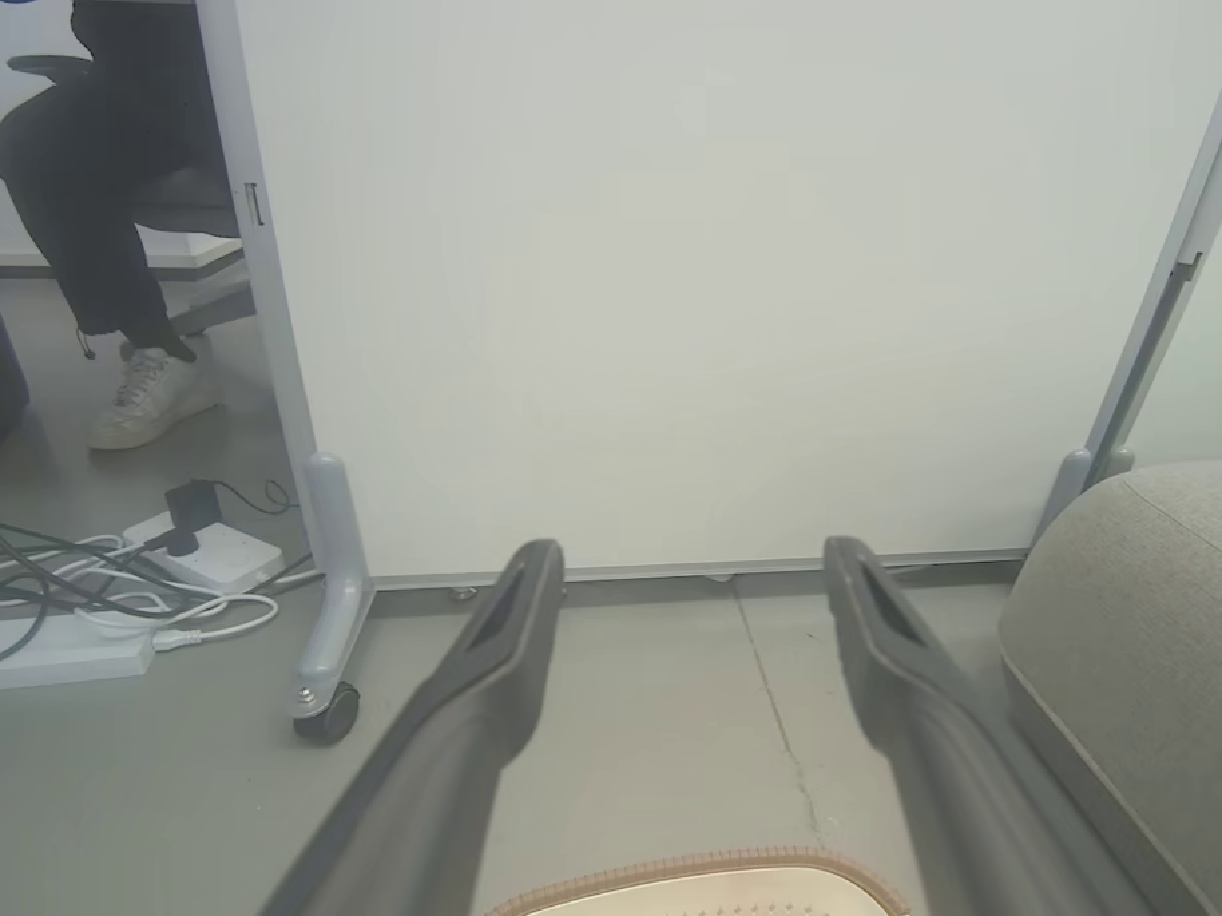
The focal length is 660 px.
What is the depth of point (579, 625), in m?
0.84
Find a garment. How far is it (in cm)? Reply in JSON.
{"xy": [119, 125], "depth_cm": 93.7}
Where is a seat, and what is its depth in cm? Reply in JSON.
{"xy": [185, 205], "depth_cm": 102.7}
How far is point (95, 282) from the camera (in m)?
1.05
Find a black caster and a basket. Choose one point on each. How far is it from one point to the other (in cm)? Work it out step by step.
Black caster: at (321, 726), depth ≈ 62.8 cm
Basket: at (725, 907), depth ≈ 43.6 cm
Difference in the image plane ≈ 38.6 cm
Depth difference = 62.8 − 43.6 = 19.2 cm
Distance = √(difference in the image plane² + depth difference²) = √(38.6² + 19.2²) = 43.1 cm
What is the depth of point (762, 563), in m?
0.89
